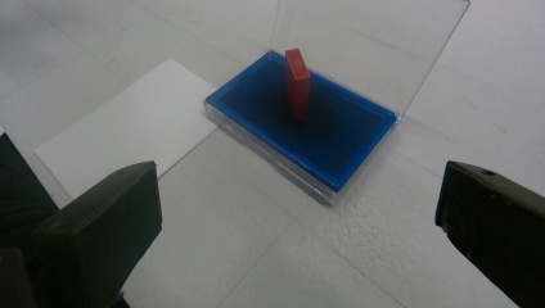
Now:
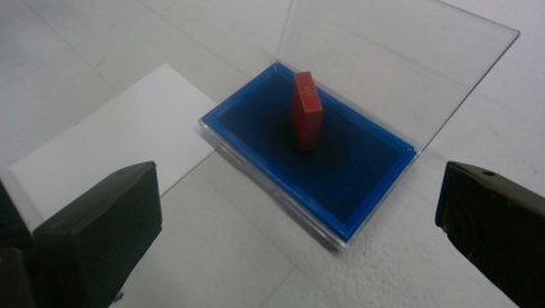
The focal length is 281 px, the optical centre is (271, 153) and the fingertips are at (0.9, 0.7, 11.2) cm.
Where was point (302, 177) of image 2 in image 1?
[297, 142]
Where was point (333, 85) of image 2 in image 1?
[322, 68]
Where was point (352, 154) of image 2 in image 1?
[340, 121]
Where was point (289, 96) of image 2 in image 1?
[282, 77]
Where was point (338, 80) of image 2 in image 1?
[326, 63]
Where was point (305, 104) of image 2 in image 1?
[295, 73]
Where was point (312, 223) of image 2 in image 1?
[308, 182]
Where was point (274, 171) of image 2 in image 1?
[272, 138]
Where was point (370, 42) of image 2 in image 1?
[352, 28]
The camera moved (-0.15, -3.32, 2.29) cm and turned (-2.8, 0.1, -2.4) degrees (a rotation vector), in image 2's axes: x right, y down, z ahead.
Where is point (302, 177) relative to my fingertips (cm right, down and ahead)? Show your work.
In image 1: (297, 142)
Lens distortion: small
With the camera's turn undone = (297, 142) rotated by (2.8, -0.1, 2.4) degrees = (297, 129)
Shift in y = 129 − 177 = -48 px
Pixels from centre = 129 − 153 = -24 px
Depth = (focal length × move down − pixels from centre × move ahead) / shift = (281 × (-3.32) − (-24) × 2.29) / (-48) = (-932.92 − (-54.96)) / (-48) = -877.96 / (-48) = 18.3 cm
Right of the camera = (x − centre x) × depth / focal length = (302 − 271) × 18.3 / 281 = 2.0 cm
Down from the camera = (y − centre y) × depth / focal length = (177 − 153) × 18.3 / 281 = 1.6 cm
From the fingertips = (right, down, depth) − fingertips = (2.0, 1.6, 18.3) − (0.9, 0.7, 11.2) = (1.1, 0.9, 7.1) cm
Would closing now pinch that exact spot? no
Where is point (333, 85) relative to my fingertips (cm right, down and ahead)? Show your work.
In image 1: (322, 68)
Lens distortion: small
With the camera's turn undone = (322, 68) rotated by (2.8, -0.1, 2.4) degrees = (326, 55)
Shift in y = 55 − 85 = -30 px
Pixels from centre = 55 − 153 = -98 px
Depth = (focal length × move down − pixels from centre × move ahead) / shift = (281 × (-3.32) − (-98) × 2.29) / (-30) = (-932.92 − (-224.42)) / (-30) = -708.5 / (-30) = 23.6 cm
Right of the camera = (x − centre x) × depth / focal length = (333 − 271) × 23.6 / 281 = 5.2 cm
Down from the camera = (y − centre y) × depth / focal length = (85 − 153) × 23.6 / 281 = -5.7 cm
From the fingertips = (right, down, depth) − fingertips = (5.2, -5.7, 23.6) − (0.9, 0.7, 11.2) = (4.3, -6.4, 12.4) cm
Would closing now pinch that exact spot? no
